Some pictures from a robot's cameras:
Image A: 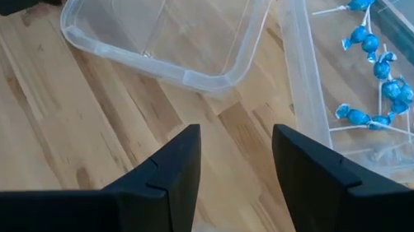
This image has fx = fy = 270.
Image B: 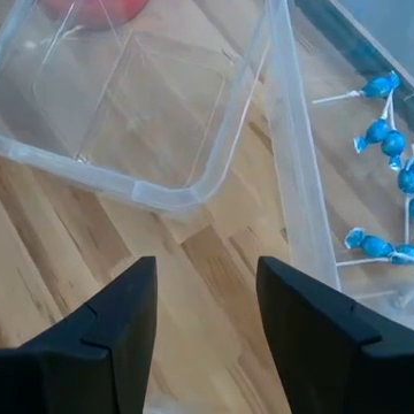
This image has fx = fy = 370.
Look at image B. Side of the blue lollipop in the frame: right.
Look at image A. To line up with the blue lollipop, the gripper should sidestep right.
